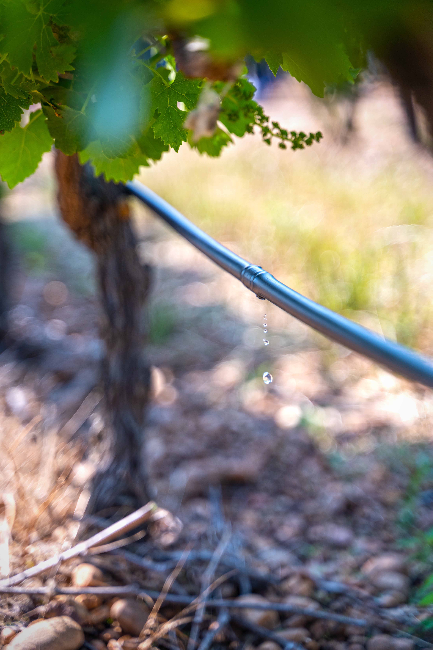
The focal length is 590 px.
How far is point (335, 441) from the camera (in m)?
1.013
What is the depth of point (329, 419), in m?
1.068
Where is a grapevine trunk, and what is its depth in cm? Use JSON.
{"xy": [118, 326], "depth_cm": 79.8}
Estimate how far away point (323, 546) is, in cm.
82.3
